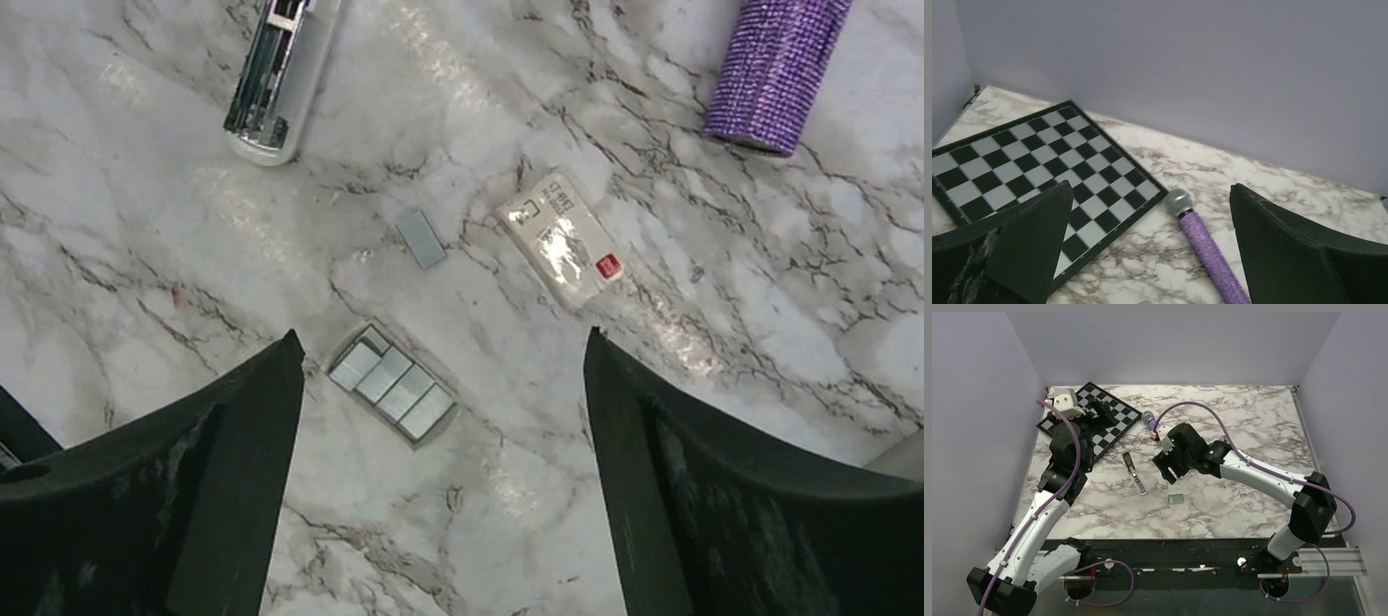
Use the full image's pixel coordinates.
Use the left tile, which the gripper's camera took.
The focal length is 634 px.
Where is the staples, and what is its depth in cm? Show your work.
Location: (420, 236)
Opposite edges: (405, 211), (435, 263)
Span in pixels = √((435 - 405)² + (263 - 211)²) = 60 px
Actual span ≈ 2.6 cm
Distance = focal length · actual span / span in pixels = 634 · 2.6 / 60 = 27.5 cm
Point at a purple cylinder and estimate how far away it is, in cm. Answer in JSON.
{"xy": [795, 8], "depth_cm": 23.1}
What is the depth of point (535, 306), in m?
0.28
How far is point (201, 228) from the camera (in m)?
0.28
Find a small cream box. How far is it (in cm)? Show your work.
Location: (559, 236)
Opposite edges: (526, 189), (602, 293)
Span in pixels = √((602 - 526)² + (293 - 189)²) = 129 px
Actual span ≈ 5.4 cm
Distance = focal length · actual span / span in pixels = 634 · 5.4 / 129 = 26.5 cm
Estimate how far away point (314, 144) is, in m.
0.27
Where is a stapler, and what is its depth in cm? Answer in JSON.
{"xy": [290, 22], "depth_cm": 23.7}
